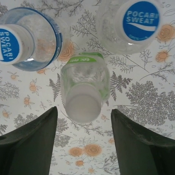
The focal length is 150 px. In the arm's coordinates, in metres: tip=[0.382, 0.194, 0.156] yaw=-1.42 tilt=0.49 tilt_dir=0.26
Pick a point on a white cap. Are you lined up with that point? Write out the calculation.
White cap: at (83, 107)
Spot straight below the gripper: (84, 110)
Error right in the picture ≈ 0.001 m
Error up in the picture ≈ 0.012 m
Picture right, in the arm's axes = (cos(yaw), sin(yaw)) = (cos(-1.42), sin(-1.42)) = (0.150, -0.989)
Picture up, in the arm's axes = (-sin(yaw), cos(yaw)) = (0.989, 0.150)
Move = error right * picture right + error up * picture up = 0.001 * (0.150, -0.989) + 0.012 * (0.989, 0.150) = (0.012, 0.001) m
Goal = tip + move = (0.382, 0.194) + (0.012, 0.001) = (0.394, 0.195) m
Distance to move = sqrt(0.012^2 + 0.001^2) = 0.012 m
Lined up (within 0.02 m)? 0.012 < 0.02, so yes
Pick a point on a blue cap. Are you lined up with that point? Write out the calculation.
Blue cap: at (2, 44)
Spot straight below the gripper: (84, 110)
Error right in the picture ≈ -0.059 m
Error up in the picture ≈ 0.065 m
Picture right, in the arm's axes = (cos(yaw), sin(yaw)) = (cos(-1.42), sin(-1.42)) = (0.150, -0.989)
Picture up, in the arm's axes = (-sin(yaw), cos(yaw)) = (0.989, 0.150)
Move = error right * picture right + error up * picture up = -0.059 * (0.150, -0.989) + 0.065 * (0.989, 0.150) = (0.055, 0.068) m
Goal = tip + move = (0.382, 0.194) + (0.055, 0.068) = (0.437, 0.262) m
Distance to move = sqrt(0.055^2 + 0.068^2) = 0.087 m
Lined up (within 0.02 m)? 0.087 >= 0.02, so no
